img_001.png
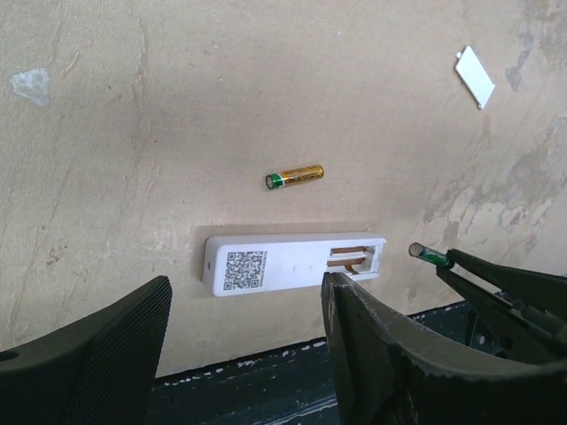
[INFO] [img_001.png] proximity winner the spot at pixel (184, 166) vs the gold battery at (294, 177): The spot at pixel (184, 166)
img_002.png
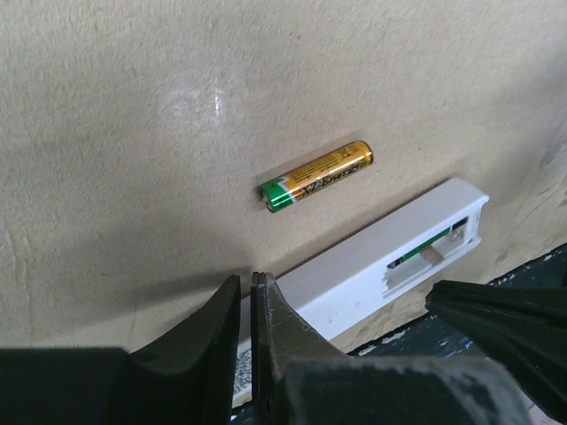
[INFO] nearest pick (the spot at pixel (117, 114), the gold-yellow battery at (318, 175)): The spot at pixel (117, 114)
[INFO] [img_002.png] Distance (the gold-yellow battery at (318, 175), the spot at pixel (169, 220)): 5.2 cm
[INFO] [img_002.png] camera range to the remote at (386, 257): 16.1 cm
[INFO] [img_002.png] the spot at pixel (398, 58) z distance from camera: 13.4 cm
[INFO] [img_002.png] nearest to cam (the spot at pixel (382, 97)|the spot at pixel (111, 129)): The spot at pixel (111, 129)
